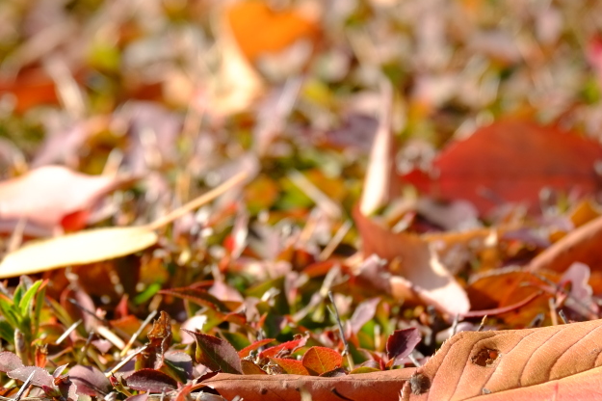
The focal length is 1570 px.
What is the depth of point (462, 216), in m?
0.408
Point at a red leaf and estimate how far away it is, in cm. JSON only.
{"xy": [517, 165], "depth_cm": 41.5}
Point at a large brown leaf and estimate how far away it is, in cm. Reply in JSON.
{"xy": [572, 363], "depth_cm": 31.3}
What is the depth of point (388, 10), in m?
0.570
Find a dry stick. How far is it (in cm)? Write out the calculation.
Location: (200, 200)
Endpoints: (146, 227), (252, 171)
Span in pixels = sqrt((252 - 146)**2 + (227 - 171)**2) = 120 px
Real span ~ 2.9 cm
Depth = focal length * real span / span in pixels = 1570 * 2.9 / 120 = 37.9 cm
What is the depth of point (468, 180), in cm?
41.3
